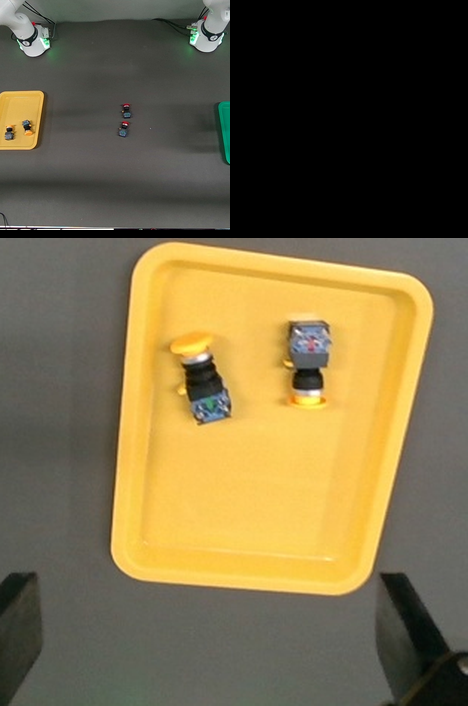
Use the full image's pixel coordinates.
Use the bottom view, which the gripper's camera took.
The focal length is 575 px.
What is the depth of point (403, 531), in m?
0.610
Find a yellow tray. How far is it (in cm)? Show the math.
Location: (261, 523)
Edges: (121, 406), (403, 442)
Span in the image = √((403 - 121)² + (442 - 406)²) = 284 px
Physical span ≈ 26.7 cm
Depth = focal length × physical span / span in the image = 575 × 26.7 / 284 = 54.1 cm
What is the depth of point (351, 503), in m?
0.593
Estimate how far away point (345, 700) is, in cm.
67.5
